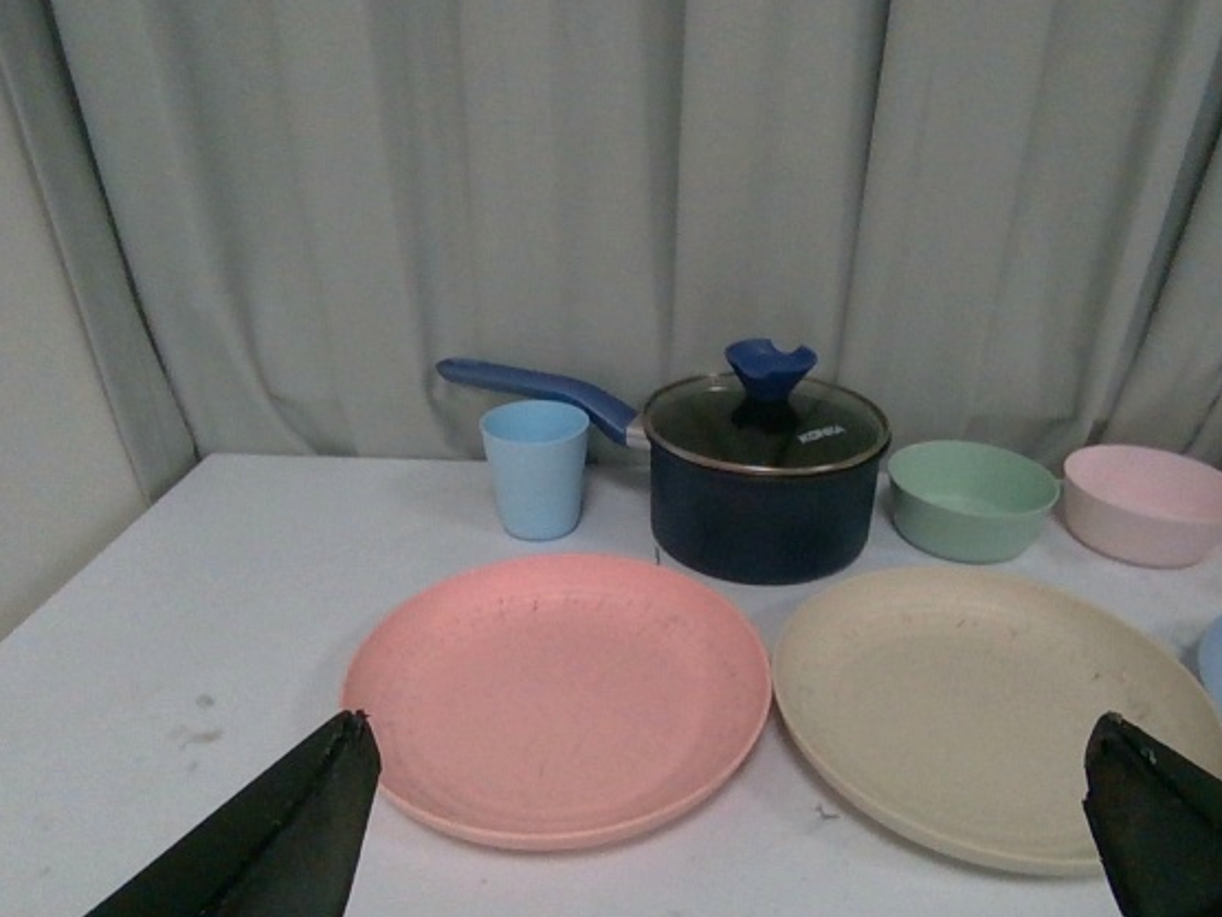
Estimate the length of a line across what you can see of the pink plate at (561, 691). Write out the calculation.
Physical size ≈ 21.9 cm
Edge pixels: (341, 702), (770, 702)
Apparent size = 770 − 341 = 429 px
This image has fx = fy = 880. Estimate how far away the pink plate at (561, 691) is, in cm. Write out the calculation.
Depth = focal length × physical size / apparent size = 880 × 21.9 / 429 = 44.9 cm
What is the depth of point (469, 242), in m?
0.629
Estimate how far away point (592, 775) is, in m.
0.434
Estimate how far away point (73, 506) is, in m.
0.608
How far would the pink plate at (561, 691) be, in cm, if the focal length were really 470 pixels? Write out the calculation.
Depth = focal length × physical size / apparent size = 470 × 21.9 / 429 = 24.0 cm
